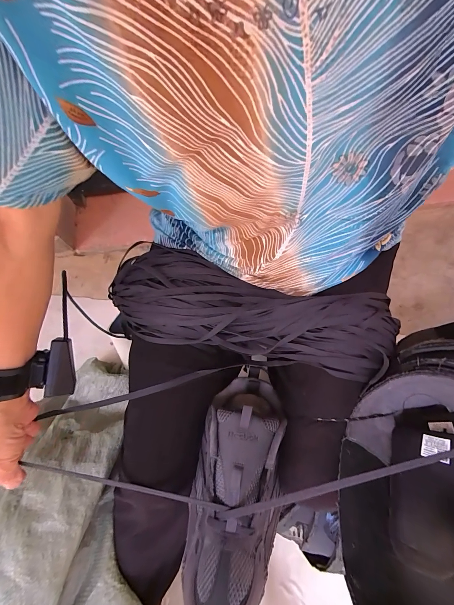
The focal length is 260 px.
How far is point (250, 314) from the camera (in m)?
0.306
